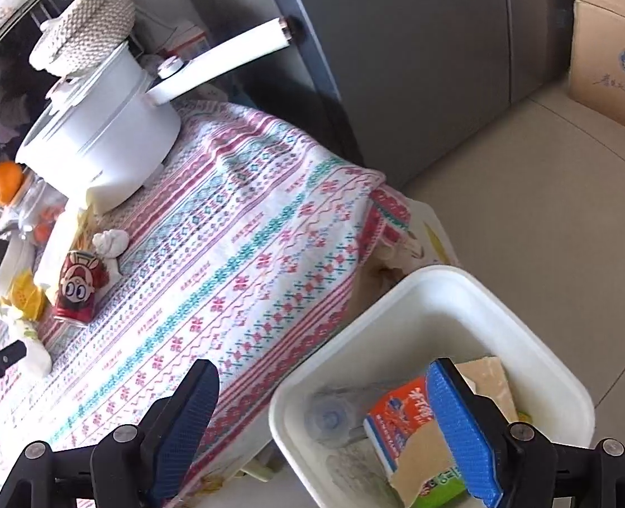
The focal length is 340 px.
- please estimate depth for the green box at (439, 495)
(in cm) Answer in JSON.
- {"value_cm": 29.7}
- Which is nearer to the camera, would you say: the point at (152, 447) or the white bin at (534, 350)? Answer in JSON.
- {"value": "point at (152, 447)"}
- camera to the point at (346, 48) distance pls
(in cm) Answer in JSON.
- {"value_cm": 37.7}
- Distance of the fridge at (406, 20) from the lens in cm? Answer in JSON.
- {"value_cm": 38.2}
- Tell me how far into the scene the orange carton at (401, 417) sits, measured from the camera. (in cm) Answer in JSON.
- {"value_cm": 33.5}
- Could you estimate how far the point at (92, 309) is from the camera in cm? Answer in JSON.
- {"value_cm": 35.2}
